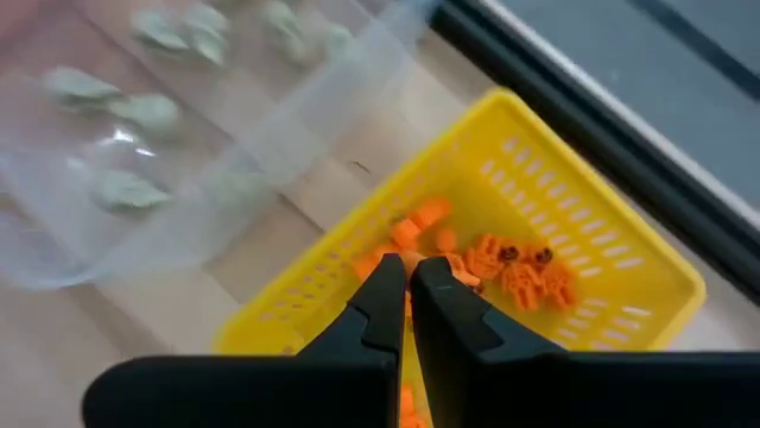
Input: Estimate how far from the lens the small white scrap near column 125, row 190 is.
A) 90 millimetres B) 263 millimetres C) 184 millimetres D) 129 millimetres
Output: C) 184 millimetres
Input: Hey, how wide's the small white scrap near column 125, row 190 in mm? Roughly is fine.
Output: 17 millimetres
